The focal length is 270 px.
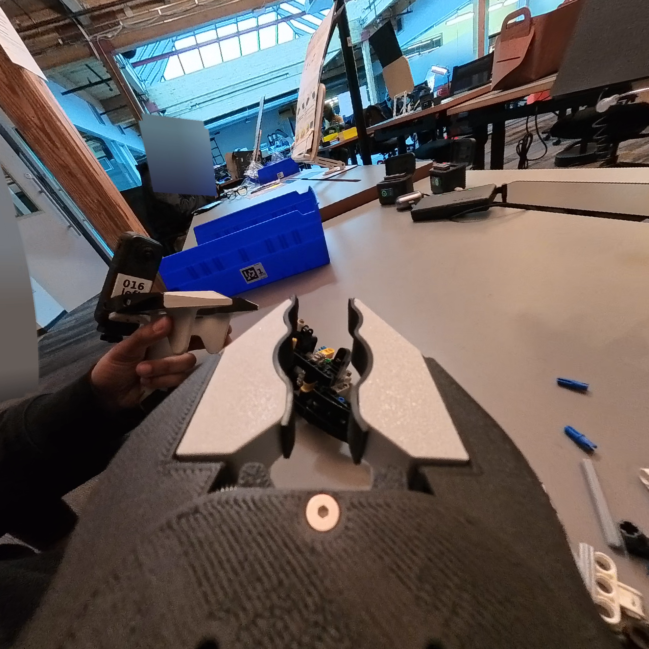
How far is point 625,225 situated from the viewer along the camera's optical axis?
311mm

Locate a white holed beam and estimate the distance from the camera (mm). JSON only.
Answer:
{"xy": [603, 583], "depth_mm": 113}

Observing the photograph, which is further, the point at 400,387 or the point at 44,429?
the point at 44,429

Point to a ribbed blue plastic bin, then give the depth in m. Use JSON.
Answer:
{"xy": [246, 260], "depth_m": 0.456}

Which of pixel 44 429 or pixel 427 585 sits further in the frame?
pixel 44 429

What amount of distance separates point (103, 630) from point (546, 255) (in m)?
0.41

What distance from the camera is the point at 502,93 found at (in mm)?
1586

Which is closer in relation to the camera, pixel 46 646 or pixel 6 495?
pixel 46 646

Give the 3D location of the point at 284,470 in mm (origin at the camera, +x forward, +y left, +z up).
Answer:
(201, 29, -107)

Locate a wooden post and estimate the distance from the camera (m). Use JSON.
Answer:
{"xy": [59, 158], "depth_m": 1.318}

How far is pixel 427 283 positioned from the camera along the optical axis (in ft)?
1.11

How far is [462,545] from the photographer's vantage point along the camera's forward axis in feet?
0.15

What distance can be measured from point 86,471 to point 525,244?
594 millimetres

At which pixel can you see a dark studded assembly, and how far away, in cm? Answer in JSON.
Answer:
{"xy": [316, 404], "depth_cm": 19.7}

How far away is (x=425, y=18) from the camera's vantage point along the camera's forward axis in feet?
16.33

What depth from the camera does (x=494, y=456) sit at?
0.06 metres

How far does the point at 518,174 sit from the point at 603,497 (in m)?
0.63

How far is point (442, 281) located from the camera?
33.3 centimetres

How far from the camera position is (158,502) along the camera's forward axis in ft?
0.18

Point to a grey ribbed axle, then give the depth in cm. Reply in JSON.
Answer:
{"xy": [597, 502], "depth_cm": 13.3}

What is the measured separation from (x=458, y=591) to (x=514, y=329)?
25.0 centimetres

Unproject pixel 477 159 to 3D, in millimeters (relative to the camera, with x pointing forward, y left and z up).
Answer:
(2185, -1227, 1325)
